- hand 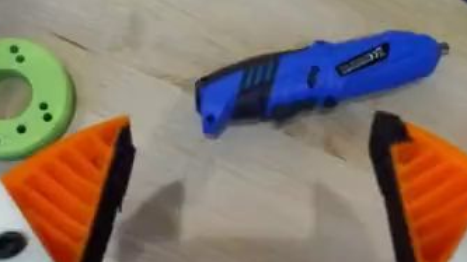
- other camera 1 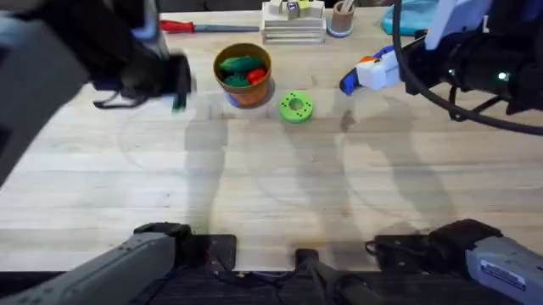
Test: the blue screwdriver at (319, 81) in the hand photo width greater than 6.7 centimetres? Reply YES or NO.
NO.

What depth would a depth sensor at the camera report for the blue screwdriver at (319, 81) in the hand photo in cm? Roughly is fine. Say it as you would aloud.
Thirty-eight centimetres.

